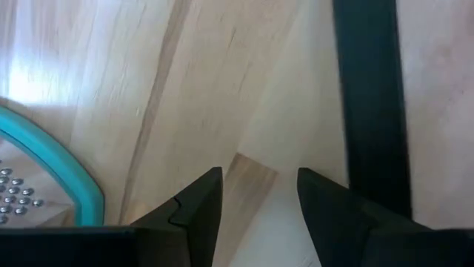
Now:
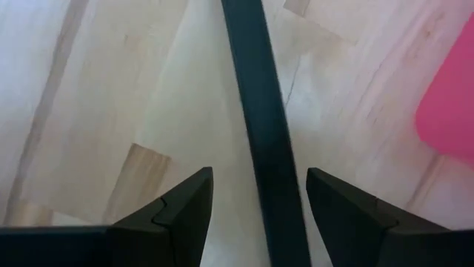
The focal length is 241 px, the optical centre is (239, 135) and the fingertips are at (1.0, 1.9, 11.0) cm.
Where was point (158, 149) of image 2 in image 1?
[264, 161]
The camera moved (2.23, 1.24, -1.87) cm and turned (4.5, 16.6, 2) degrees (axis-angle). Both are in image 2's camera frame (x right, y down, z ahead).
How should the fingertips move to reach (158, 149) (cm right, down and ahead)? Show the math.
Match in image 1: (264, 161)
Lens distortion: small
With the camera's turn undone = (264, 161) rotated by (-4.5, -16.6, -2) degrees = (195, 181)
Parallax in x = 195 - 158 = 37 px
Pixels from centre = 195 - 239 = -44 px
Depth = (focal length * move right - pixels from centre * move ahead) / parallax = (241 * 2.23 - (-44) * (-1.87)) / 37 = (537.43 - 82.28) / 37 = 455.15 / 37 = 12.3 cm
Right of the camera = (x - centre x) * depth / focal length = (158 - 239) * 12.3 / 241 = -4.1 cm
Down from the camera = (y - centre y) * depth / focal length = (149 - 135) * 12.3 / 241 = 0.7 cm
Offset = (right, down, depth) - fingertips = (-4.1, 0.7, 12.3) - (1.0, 1.9, 11.0) = (-5.1, -1.2, 1.3) cm
Between the fingers? no
